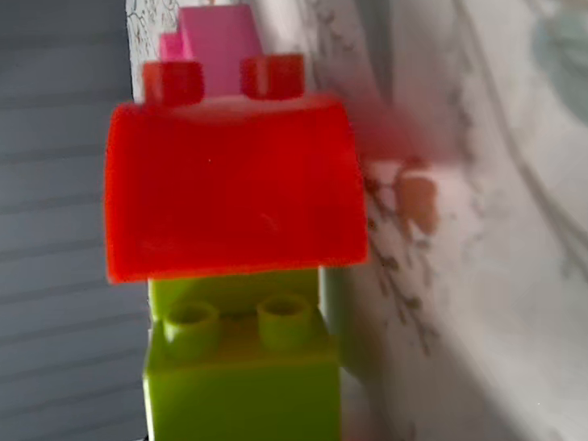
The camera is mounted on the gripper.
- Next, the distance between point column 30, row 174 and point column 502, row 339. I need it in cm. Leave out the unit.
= 57.0
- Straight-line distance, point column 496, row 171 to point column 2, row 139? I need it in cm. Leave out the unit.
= 56.0
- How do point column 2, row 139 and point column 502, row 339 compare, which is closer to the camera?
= point column 502, row 339
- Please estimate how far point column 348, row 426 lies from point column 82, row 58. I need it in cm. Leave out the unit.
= 48.4
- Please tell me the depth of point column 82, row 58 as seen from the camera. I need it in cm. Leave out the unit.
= 50.5
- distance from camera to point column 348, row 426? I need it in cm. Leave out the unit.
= 11.3
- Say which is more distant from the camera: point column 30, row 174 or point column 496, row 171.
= point column 30, row 174
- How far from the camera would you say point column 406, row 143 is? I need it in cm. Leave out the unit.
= 7.9
